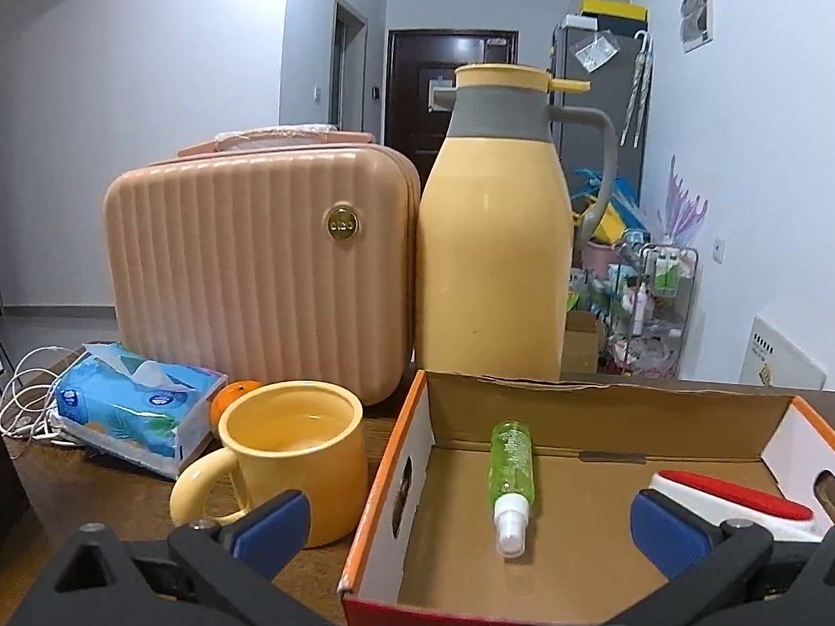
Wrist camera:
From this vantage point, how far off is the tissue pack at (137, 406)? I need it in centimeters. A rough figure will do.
33 centimeters
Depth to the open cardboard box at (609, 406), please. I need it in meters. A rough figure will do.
0.39 meters
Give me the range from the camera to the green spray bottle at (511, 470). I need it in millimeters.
338 millimeters
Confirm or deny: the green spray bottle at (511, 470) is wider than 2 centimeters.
yep
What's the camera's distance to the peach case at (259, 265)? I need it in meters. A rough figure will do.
0.39 meters
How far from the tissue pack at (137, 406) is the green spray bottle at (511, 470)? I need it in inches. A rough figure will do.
11 inches
